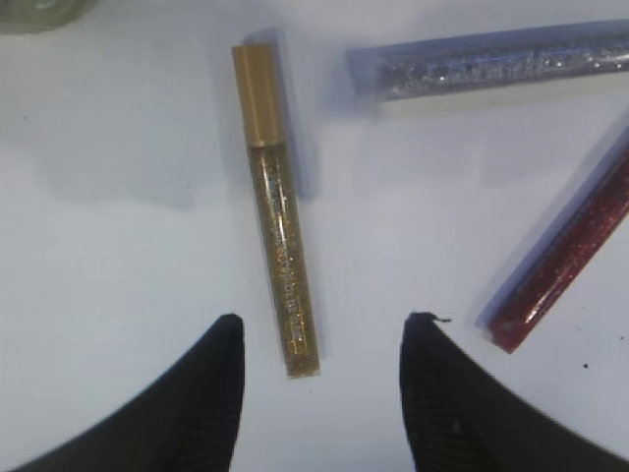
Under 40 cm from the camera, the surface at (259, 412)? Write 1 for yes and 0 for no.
1
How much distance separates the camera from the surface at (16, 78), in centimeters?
15.7 cm.
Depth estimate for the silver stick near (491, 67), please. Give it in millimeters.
164 mm.
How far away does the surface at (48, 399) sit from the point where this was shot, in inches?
7.8 in.
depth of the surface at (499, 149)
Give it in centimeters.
18.4 cm.
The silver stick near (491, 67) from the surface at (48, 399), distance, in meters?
0.212 m.
